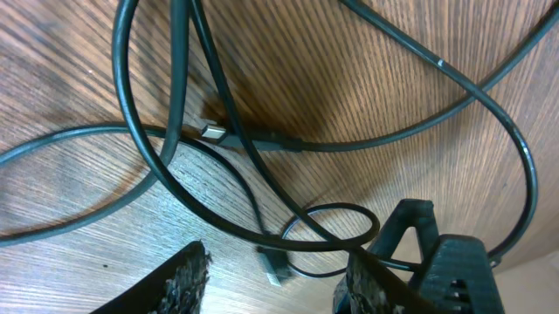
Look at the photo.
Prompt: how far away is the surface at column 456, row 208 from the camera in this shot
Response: Depth: 24.4 centimetres.

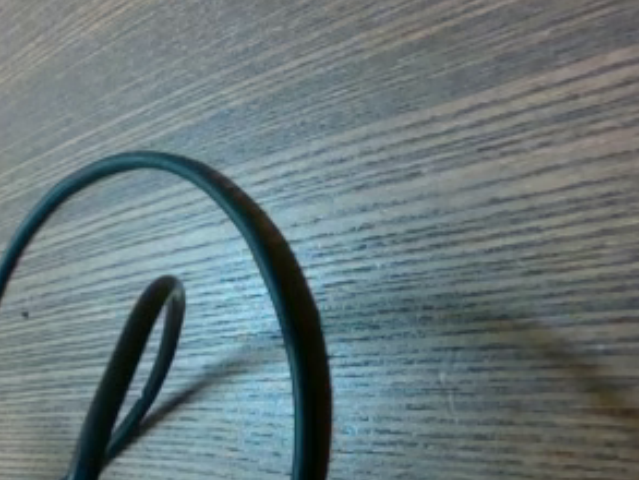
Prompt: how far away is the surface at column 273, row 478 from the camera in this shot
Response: Depth: 13.7 centimetres.

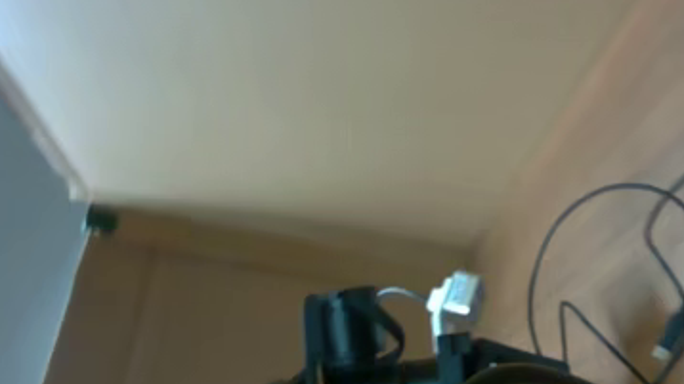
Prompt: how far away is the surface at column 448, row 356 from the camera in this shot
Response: Depth: 48.1 centimetres.

